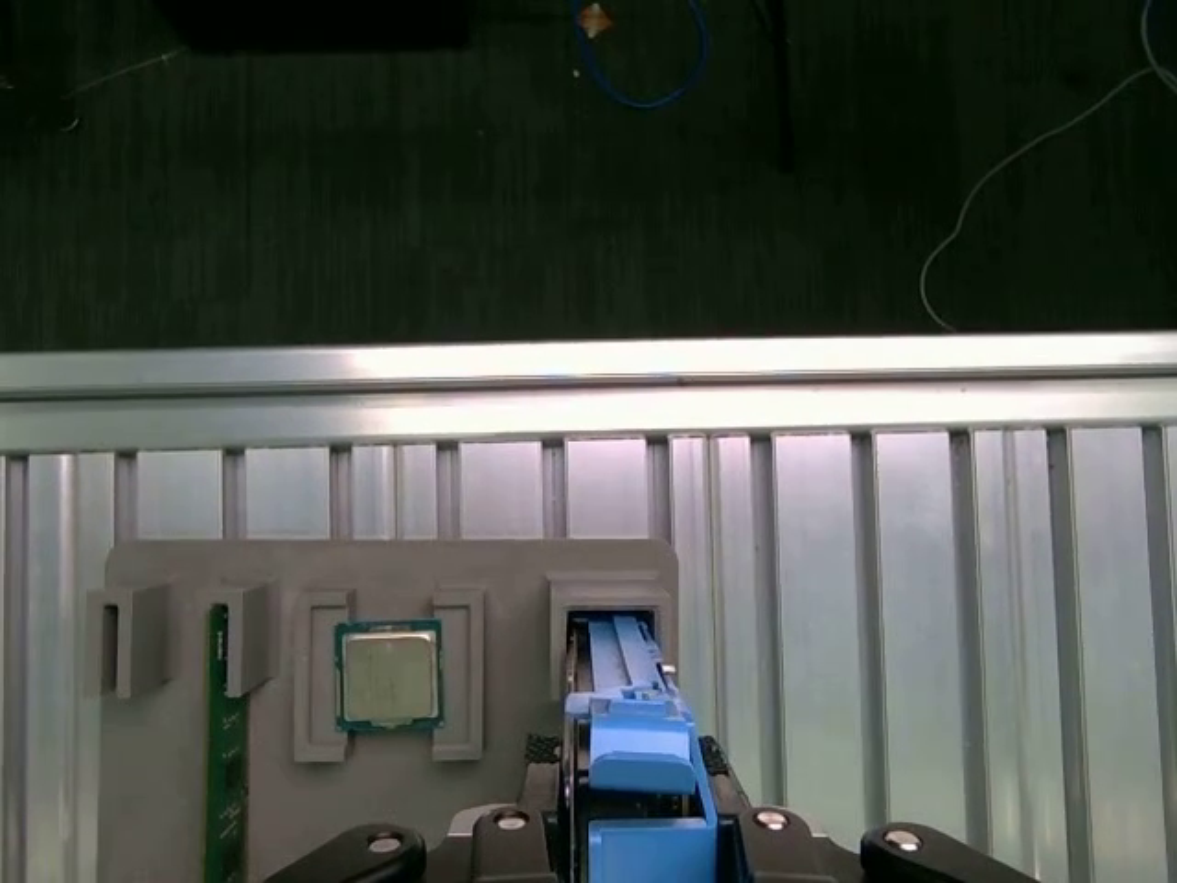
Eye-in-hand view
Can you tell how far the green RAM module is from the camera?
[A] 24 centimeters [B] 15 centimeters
[A]
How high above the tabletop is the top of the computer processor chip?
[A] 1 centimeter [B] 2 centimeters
[B]
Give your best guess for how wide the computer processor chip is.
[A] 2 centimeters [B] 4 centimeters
[B]
